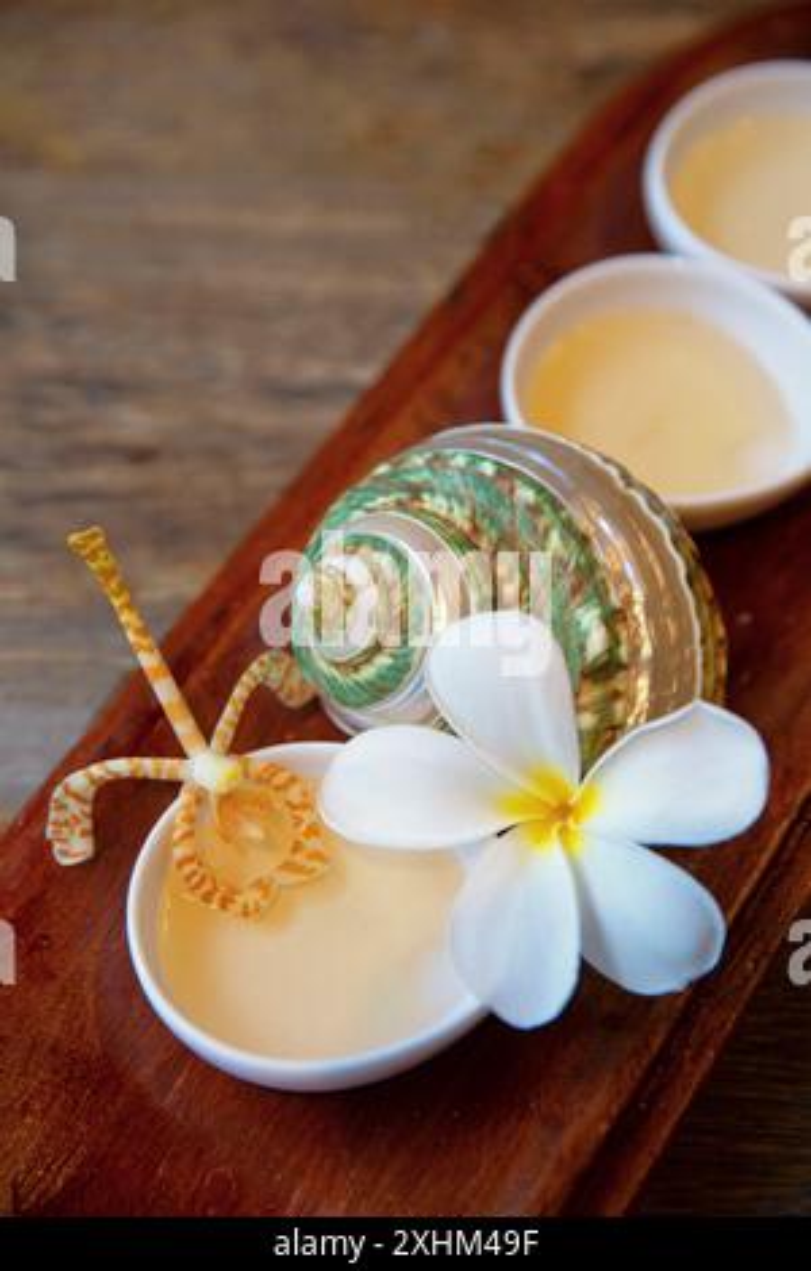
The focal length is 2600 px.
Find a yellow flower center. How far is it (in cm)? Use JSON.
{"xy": [552, 809], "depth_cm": 42.1}
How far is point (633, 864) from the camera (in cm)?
41.2
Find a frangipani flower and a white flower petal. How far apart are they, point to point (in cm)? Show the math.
Frangipani flower: pixel (555, 823), depth ≈ 42.1 cm
White flower petal: pixel (517, 931), depth ≈ 40.7 cm
Gap across the image ≈ 1.7 cm
Depth gap = 42.1 - 40.7 = 1.4 cm
Total distance = √(gap across the image² + depth gap²) = √(1.7² + 1.4²) = 2.2 cm
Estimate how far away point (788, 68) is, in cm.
58.1
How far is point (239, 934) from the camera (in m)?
0.440
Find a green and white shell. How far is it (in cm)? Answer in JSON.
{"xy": [542, 561], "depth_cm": 44.7}
